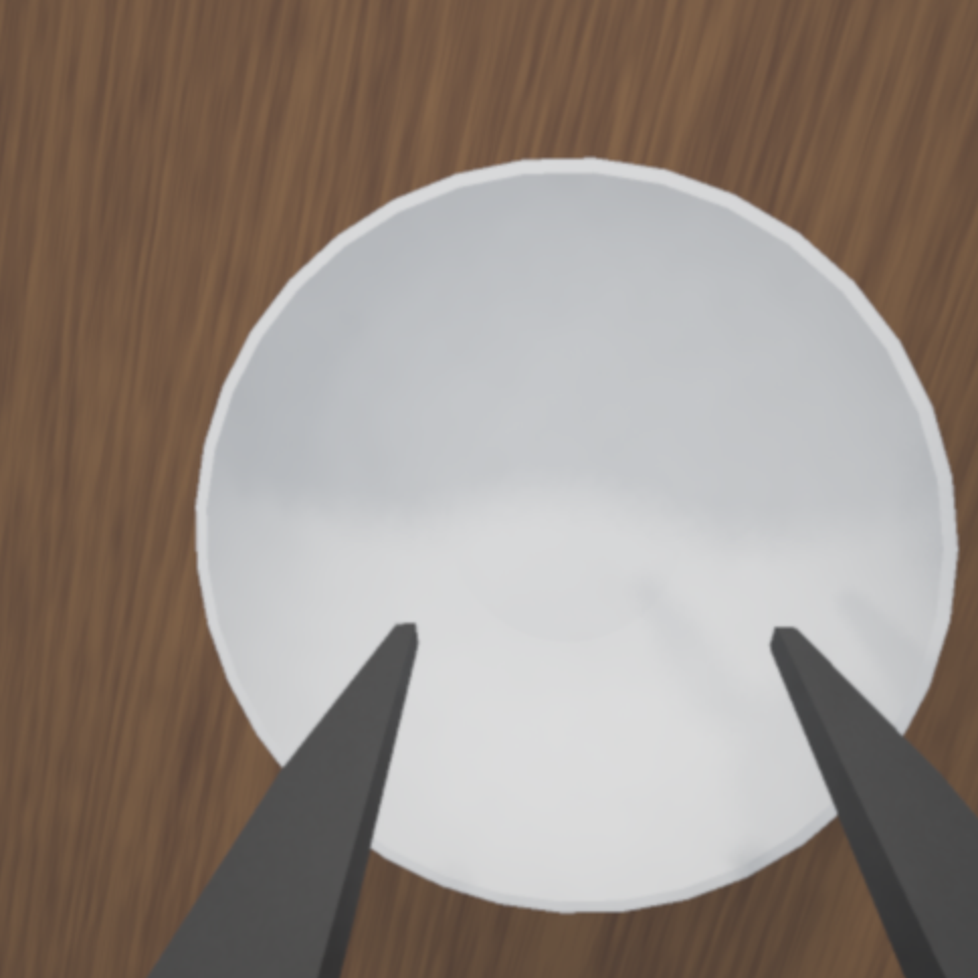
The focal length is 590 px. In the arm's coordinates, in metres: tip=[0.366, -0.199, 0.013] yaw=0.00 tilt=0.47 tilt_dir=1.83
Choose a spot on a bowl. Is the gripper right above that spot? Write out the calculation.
Bowl: pixel (576, 524)
Spot straight below the gripper: (605, 550)
Offset right in the picture ≈ -0.010 m
Offset up in the picture ≈ 0.008 m
Picture right, in the arm's axes = (cos(yaw), sin(yaw)) = (cos(0.00), sin(0.00)) = (1.000, 0.000)
Picture up, in the arm's axes = (-sin(yaw), cos(yaw)) = (0.000, 1.000)
Move = offset right × picture right + offset up × picture up = -0.010 × (1.000, 0.000) + 0.008 × (0.000, 1.000) = (-0.010, 0.008) m
Goal = tip + move = (0.366, -0.199) + (-0.010, 0.008) = (0.356, -0.191) m
Length of the move = √((-0.010)² + 0.008²) = 0.013 m
Lined up (within 0.02 m)? 0.013 < 0.02, so yes
